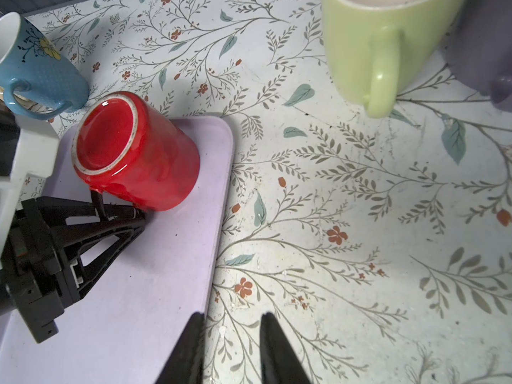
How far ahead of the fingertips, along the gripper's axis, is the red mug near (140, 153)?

11.7cm

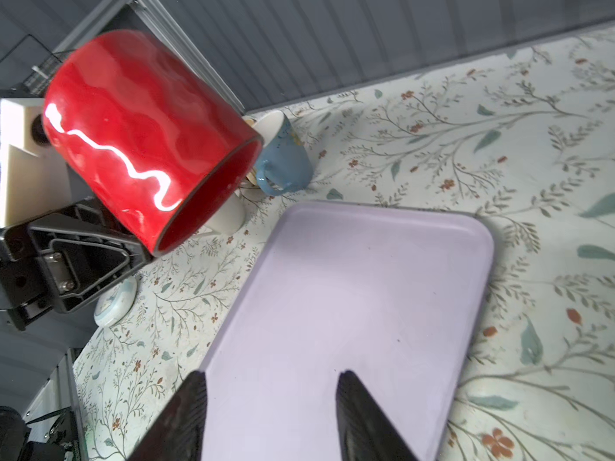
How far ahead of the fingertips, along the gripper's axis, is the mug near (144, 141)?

7.2cm

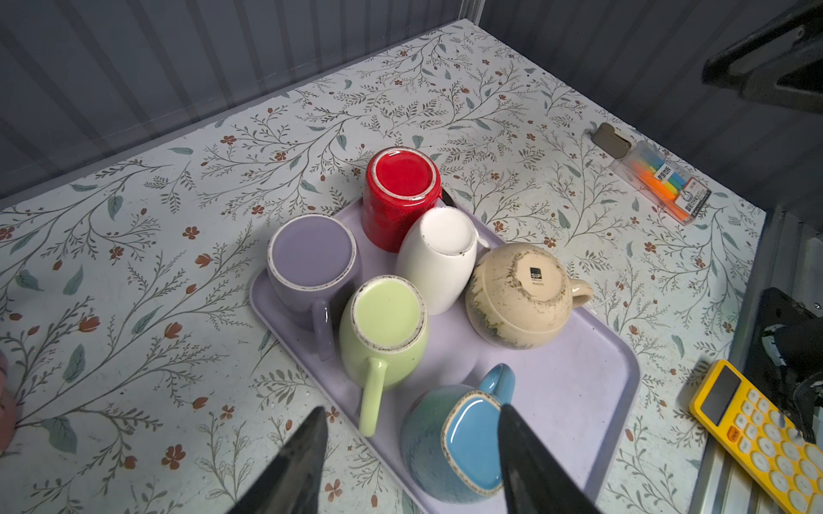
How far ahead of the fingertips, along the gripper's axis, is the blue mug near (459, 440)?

5.4cm

